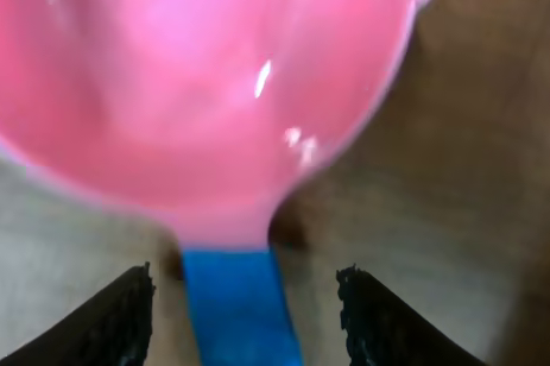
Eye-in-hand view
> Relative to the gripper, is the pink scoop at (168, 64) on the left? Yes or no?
Yes
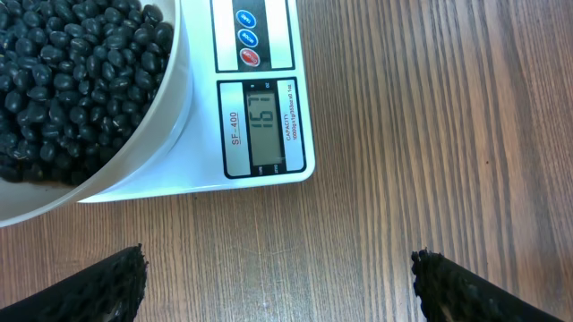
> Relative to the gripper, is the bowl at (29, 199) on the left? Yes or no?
Yes
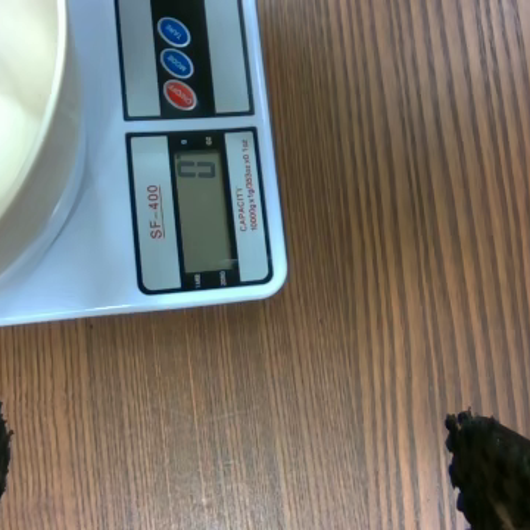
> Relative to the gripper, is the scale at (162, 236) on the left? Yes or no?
Yes
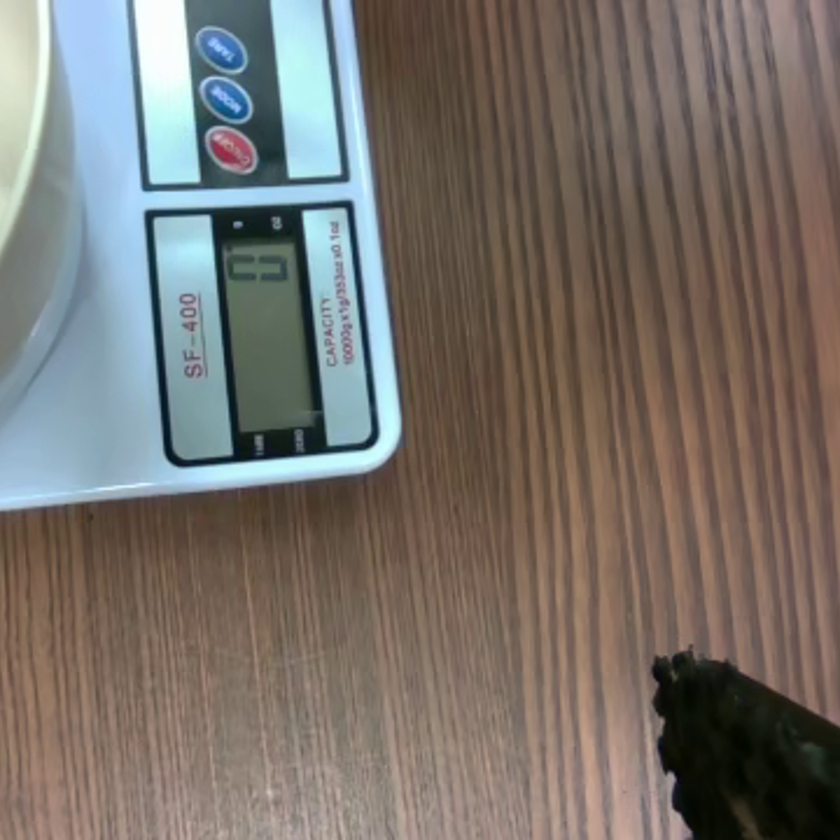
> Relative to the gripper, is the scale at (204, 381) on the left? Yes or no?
Yes
